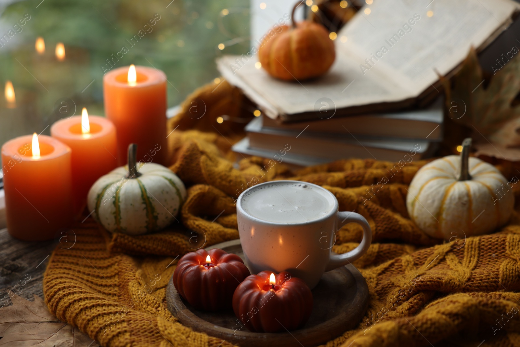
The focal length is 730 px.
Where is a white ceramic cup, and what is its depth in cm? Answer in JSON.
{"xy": [297, 239], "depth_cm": 63.1}
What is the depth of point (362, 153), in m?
0.879
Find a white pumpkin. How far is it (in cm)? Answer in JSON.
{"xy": [459, 196], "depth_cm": 74.0}
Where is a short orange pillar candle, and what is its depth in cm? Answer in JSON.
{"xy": [87, 151], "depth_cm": 79.0}
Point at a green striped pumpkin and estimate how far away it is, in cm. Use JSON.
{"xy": [137, 198], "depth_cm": 73.8}
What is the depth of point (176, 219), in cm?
77.2
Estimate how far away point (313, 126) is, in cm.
88.6
